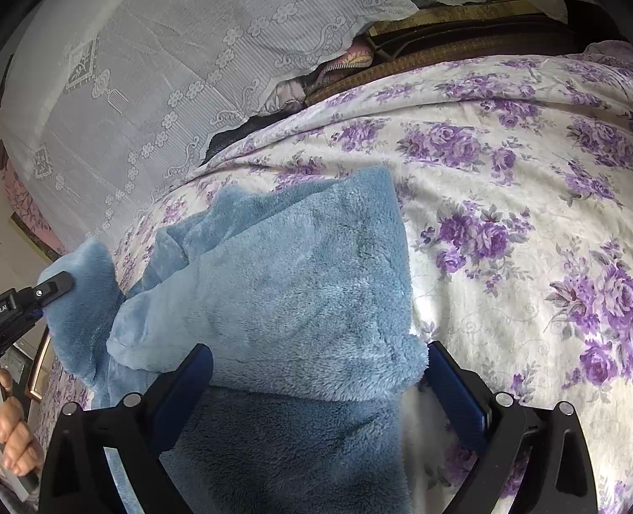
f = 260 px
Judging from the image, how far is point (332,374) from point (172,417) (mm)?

Estimated: 62 millimetres.

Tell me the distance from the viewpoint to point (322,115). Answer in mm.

Maybe 275 millimetres.

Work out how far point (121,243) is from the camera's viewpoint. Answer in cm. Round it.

About 68 centimetres from the camera.

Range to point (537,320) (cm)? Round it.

Roughly 7 centimetres from the viewpoint.

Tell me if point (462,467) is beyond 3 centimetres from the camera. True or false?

True.

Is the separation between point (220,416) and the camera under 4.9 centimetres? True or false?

False.

